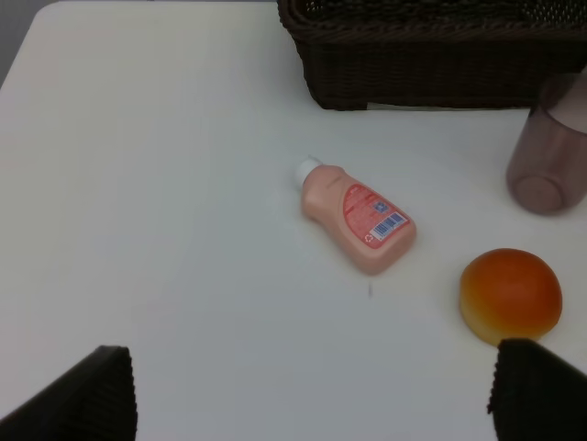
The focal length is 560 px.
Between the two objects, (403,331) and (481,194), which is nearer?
(403,331)

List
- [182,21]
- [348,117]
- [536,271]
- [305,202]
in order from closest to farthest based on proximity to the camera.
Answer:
[536,271]
[305,202]
[348,117]
[182,21]

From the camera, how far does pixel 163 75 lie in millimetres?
561

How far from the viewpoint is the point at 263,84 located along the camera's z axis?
1.817 feet

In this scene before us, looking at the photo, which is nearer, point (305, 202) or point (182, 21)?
point (305, 202)

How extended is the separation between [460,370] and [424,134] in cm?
22.3

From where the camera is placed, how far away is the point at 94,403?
0.098m

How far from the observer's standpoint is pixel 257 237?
17.47 inches

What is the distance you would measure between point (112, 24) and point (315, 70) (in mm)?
259

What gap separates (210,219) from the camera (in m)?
0.455

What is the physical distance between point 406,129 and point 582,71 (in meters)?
0.155

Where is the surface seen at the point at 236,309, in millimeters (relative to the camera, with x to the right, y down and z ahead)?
(-41, 67, 406)

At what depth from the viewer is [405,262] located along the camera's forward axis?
429mm

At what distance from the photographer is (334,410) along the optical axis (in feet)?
1.188

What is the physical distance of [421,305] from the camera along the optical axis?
1.335 feet

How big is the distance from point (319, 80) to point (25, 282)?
29.4 cm

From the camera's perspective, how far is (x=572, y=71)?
478 mm

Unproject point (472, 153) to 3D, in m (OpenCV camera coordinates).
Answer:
(0.160, -0.056, 0.496)

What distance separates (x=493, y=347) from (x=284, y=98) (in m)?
0.295

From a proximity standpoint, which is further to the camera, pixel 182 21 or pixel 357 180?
pixel 182 21

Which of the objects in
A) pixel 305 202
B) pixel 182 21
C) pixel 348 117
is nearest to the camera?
pixel 305 202

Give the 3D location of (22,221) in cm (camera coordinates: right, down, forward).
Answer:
(-21.7, 0.3, 45.4)

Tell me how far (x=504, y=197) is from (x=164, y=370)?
302mm
